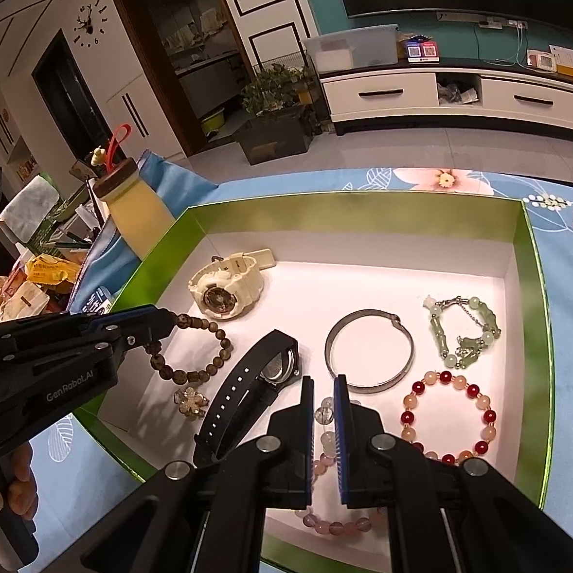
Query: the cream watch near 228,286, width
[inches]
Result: 2.5 inches or so.
